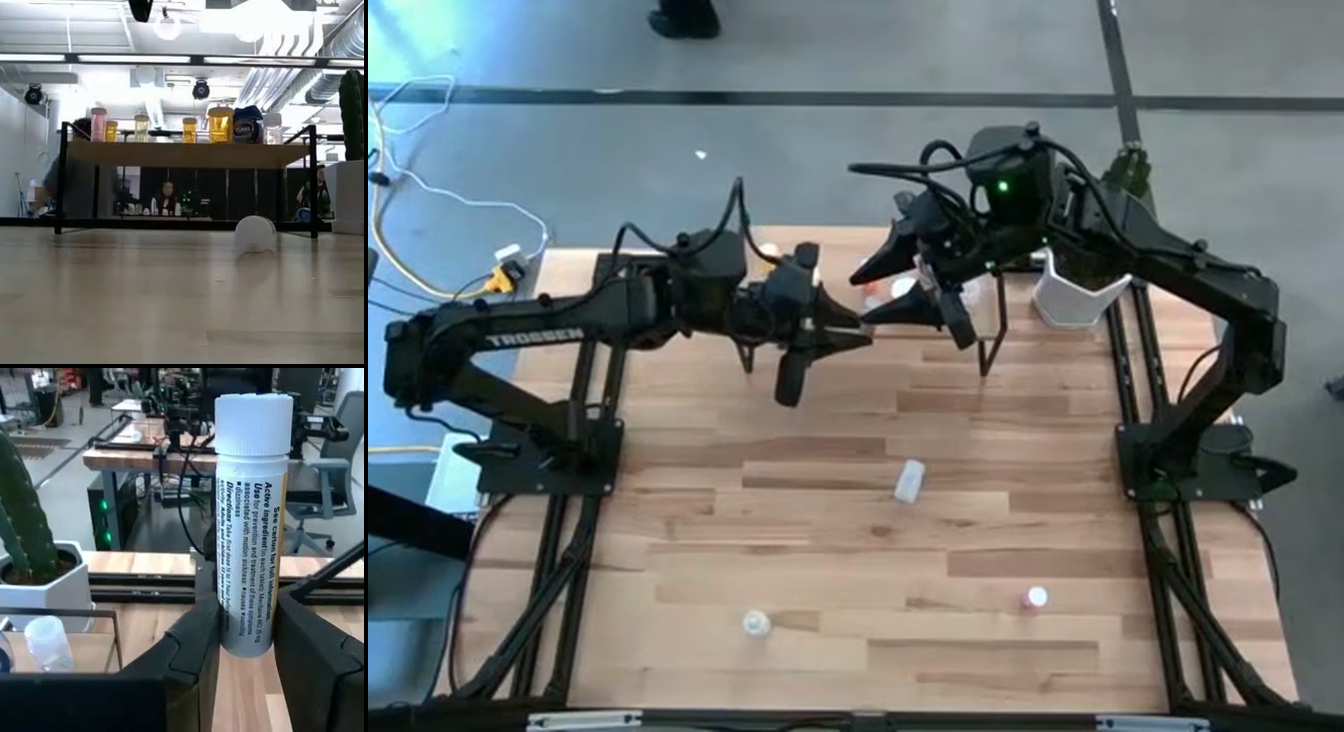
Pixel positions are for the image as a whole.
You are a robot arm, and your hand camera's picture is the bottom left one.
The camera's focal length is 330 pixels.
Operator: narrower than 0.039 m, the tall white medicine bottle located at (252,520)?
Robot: Yes.
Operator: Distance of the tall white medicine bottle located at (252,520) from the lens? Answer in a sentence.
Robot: From the viewpoint of this photo, the tall white medicine bottle located at (252,520) is 0.086 m away.
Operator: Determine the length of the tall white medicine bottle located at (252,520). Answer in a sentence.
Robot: In real life, the tall white medicine bottle located at (252,520) is about 0.074 m long.
